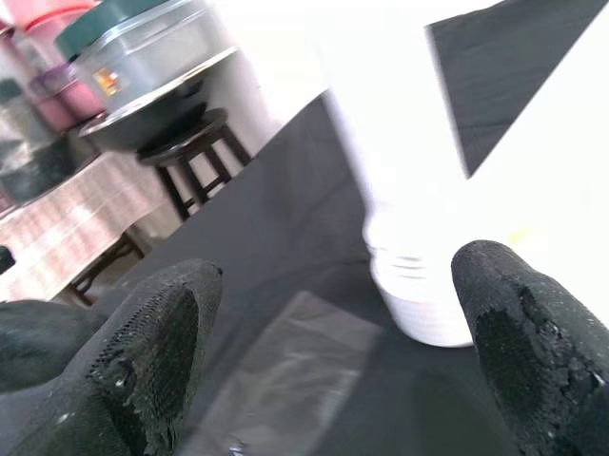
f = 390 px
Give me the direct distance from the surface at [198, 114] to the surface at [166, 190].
about 0.250 m
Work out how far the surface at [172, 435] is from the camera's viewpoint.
about 0.069 m
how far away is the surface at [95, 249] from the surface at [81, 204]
about 0.125 m
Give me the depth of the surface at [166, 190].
about 1.073 m
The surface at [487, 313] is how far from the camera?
about 0.080 m
